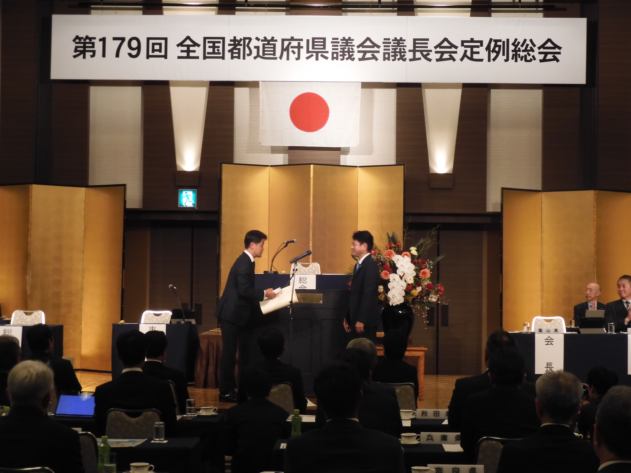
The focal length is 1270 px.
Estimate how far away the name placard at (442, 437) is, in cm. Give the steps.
Edges: (420, 437), (460, 438)
Real span ≈ 23.0 cm
Apparent span = √((460 − 420)² + (438 − 437)²) = 40 px
Distance = focal length × real span ÷ apparent span = 1270 × 23.0 ÷ 40 = 730.2 cm
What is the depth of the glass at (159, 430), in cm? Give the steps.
Edges: (158, 421), (158, 442)
Real span ≈ 12.6 cm
Apparent span = 442 − 421 = 21 px
Distance = focal length × real span ÷ apparent span = 1270 × 12.6 ÷ 21 = 762.0 cm
